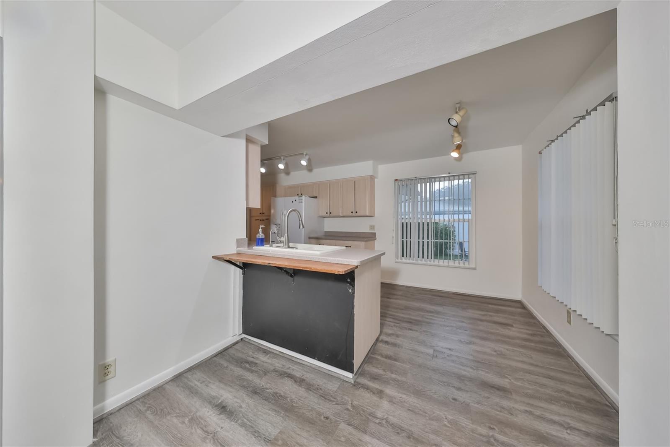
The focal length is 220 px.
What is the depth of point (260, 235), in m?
2.598
